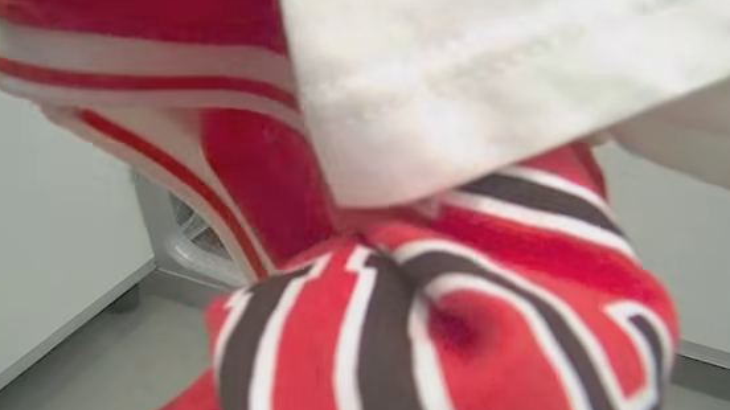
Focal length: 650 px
Input: Of the spot at (140, 236) and the spot at (15, 295), which lies nearer to the camera?
Output: the spot at (15, 295)
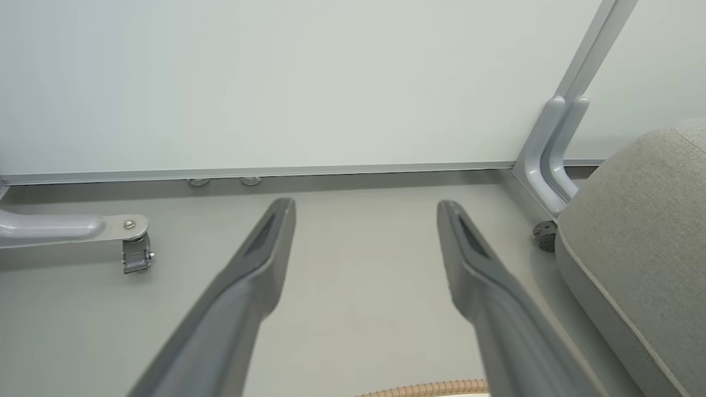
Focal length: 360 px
Input: Of the spot at (462, 85) and the spot at (414, 1), which lies nearer to the camera?
Output: the spot at (414, 1)
